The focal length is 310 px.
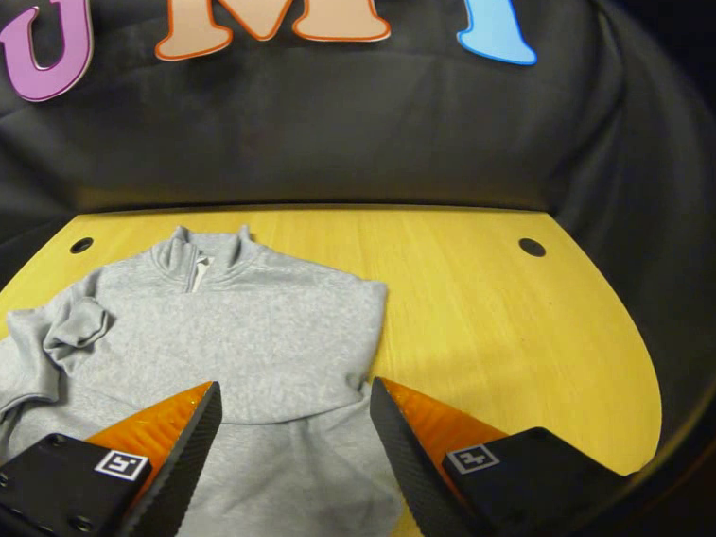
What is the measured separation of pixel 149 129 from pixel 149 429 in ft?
1.704

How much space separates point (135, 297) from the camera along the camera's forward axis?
0.323 metres

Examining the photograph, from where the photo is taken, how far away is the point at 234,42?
0.304 metres

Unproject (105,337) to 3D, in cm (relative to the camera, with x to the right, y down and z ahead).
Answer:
(-29.3, 10.0, 26.0)

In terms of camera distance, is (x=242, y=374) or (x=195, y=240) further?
(x=195, y=240)

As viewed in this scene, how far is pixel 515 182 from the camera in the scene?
515mm

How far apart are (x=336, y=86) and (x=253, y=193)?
0.250 meters

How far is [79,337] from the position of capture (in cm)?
23.2

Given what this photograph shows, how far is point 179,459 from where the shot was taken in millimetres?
68

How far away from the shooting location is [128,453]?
0.060 m

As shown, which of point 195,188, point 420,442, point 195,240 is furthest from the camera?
point 195,188

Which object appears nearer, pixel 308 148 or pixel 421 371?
pixel 421 371

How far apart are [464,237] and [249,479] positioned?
0.462m

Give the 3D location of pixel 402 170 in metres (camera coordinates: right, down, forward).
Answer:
(0.080, -0.184, 0.485)

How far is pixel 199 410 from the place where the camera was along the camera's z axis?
10.3 centimetres

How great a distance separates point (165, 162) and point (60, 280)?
30.3 cm

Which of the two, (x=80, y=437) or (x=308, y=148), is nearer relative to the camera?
(x=80, y=437)

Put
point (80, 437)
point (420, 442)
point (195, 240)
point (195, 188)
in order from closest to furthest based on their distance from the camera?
point (420, 442) < point (80, 437) < point (195, 240) < point (195, 188)

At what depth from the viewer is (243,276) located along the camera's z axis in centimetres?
36.0

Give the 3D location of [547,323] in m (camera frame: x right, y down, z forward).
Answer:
(0.253, 0.082, 0.339)

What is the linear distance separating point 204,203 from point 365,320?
1.288ft

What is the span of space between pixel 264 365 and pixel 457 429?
20.5 cm

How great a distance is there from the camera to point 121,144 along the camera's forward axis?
0.371 meters
